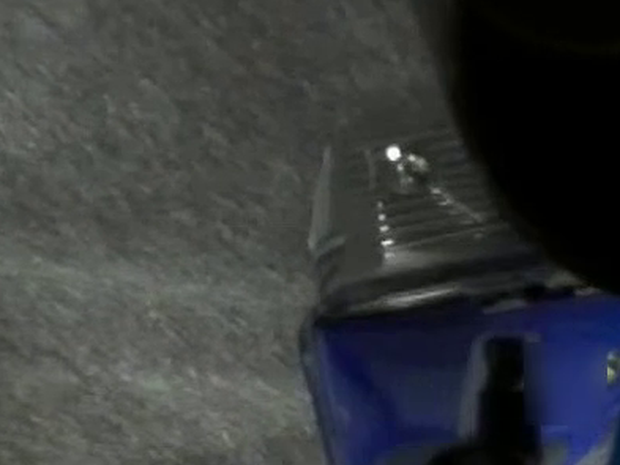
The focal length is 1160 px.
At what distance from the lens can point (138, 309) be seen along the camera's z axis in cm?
27.2

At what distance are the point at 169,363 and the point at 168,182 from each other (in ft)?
0.16

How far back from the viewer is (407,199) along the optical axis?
24.2cm

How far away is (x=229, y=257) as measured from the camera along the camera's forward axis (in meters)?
0.27

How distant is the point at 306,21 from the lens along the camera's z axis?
0.24 metres

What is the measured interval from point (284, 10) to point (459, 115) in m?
0.10

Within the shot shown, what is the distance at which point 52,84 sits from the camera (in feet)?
0.80

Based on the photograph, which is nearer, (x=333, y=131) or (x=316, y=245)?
(x=316, y=245)

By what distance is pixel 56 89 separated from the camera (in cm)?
24.3

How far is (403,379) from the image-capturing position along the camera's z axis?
0.618 feet

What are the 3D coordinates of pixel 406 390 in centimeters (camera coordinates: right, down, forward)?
(1.6, 2.6, 18.9)

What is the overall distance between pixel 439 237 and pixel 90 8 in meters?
0.08

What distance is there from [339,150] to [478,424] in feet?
0.38

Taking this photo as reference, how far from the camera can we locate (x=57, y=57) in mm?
240

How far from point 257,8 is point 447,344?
8.2 cm

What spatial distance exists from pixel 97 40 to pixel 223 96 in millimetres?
26

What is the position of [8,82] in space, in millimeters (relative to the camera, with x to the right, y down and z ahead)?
(-57, -29, 242)

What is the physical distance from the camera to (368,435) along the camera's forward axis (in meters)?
0.18

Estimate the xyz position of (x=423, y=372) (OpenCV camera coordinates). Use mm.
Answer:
(19, 23, 191)
